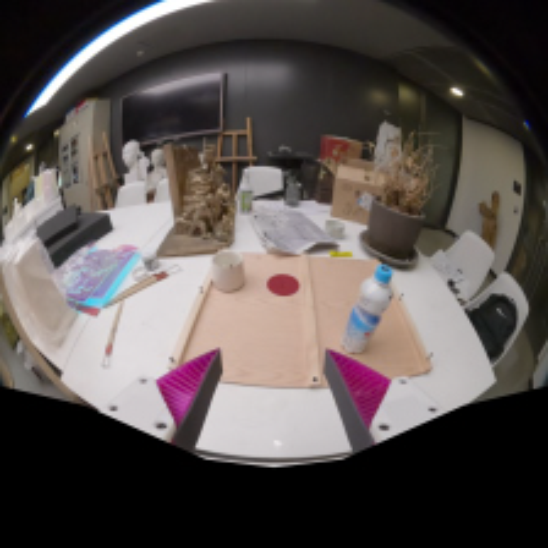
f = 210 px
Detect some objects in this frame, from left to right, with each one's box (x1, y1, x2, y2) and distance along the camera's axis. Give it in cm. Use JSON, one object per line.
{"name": "white chair", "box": [115, 181, 147, 208], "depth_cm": 167.1}
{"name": "white chair", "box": [154, 179, 171, 203], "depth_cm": 165.8}
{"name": "white cup", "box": [210, 250, 245, 294], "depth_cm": 52.0}
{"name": "clear plastic water bottle", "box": [240, 171, 252, 213], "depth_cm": 95.8}
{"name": "white chair", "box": [245, 166, 284, 198], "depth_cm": 189.5}
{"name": "newspaper", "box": [252, 206, 338, 254], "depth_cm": 86.3}
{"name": "red round coaster", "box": [267, 274, 298, 296], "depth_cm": 59.2}
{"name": "white cup", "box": [325, 220, 345, 240], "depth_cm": 81.6}
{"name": "cardboard box", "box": [330, 159, 384, 225], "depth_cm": 90.5}
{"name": "clear plastic water bottle", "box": [342, 264, 391, 355], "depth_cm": 32.1}
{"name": "brown potted dried plant", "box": [367, 132, 438, 259], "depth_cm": 63.0}

